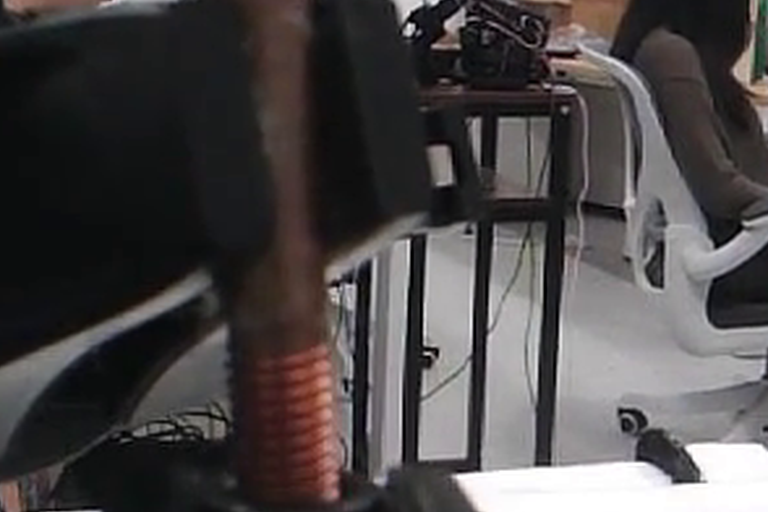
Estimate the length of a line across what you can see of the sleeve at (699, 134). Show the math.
Physical size: about 38.5 cm
Edge pixels: (647, 45), (743, 209)
Size in pixels = sqrt((743 - 647)^2 + (209 - 45)^2) = 190 px
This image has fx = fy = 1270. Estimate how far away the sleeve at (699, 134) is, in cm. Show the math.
Depth = focal length * physical size / size in pixels = 1270 * 38.5 / 190 = 257.3 cm
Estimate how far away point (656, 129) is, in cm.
266.8
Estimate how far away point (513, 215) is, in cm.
219.4
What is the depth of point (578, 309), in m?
3.980
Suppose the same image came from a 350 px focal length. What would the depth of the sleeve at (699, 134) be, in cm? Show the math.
Depth = focal length * physical size / size in pixels = 350 * 38.5 / 190 = 70.9 cm
